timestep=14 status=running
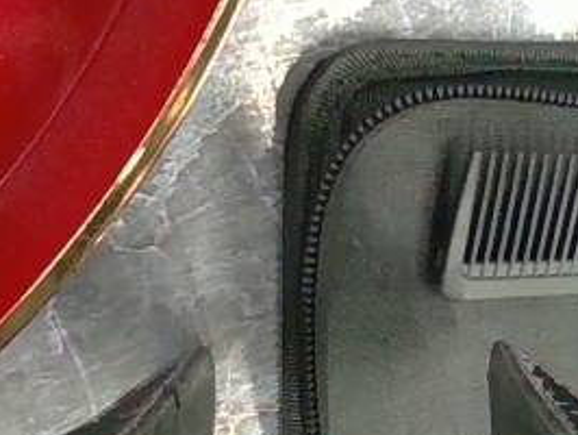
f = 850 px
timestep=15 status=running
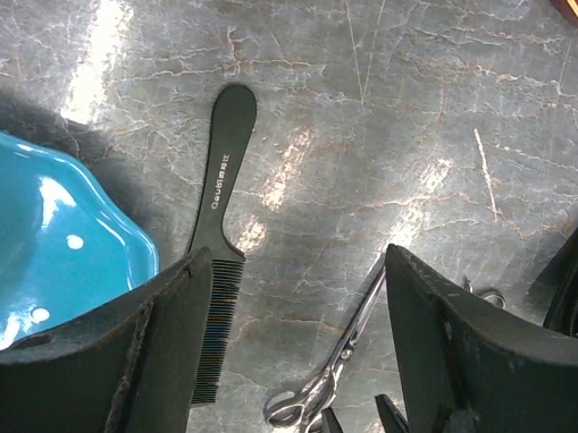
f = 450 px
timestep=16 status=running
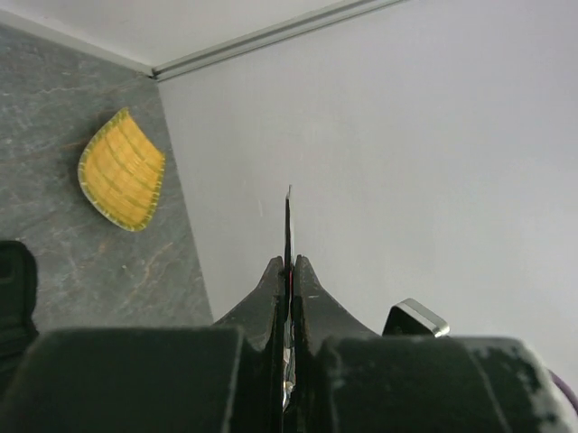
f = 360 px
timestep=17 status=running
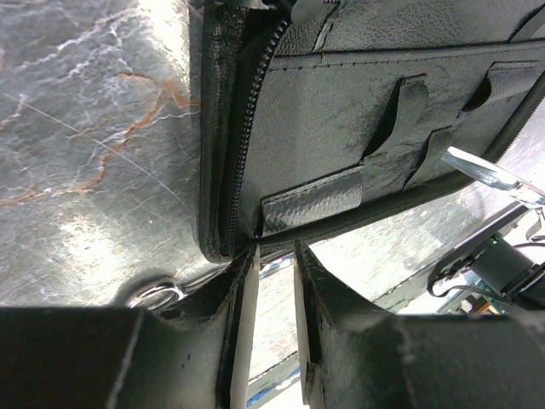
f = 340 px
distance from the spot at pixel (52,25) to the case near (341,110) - 86 millimetres.
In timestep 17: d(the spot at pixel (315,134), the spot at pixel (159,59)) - 59 millimetres.
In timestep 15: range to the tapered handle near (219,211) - 238 millimetres.
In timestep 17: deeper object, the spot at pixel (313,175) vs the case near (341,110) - The spot at pixel (313,175).
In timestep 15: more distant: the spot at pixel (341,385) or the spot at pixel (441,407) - The spot at pixel (341,385).
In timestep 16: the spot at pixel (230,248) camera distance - 860 millimetres.
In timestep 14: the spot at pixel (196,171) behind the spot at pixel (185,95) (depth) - 32 millimetres.
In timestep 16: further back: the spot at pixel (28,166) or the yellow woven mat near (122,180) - The yellow woven mat near (122,180).
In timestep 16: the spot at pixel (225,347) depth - 34 millimetres.
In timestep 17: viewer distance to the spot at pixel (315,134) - 121 millimetres.
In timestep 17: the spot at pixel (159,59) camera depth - 82 millimetres.
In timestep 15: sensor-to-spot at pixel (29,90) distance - 195 millimetres.
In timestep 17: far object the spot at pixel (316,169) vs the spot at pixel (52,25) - The spot at pixel (316,169).
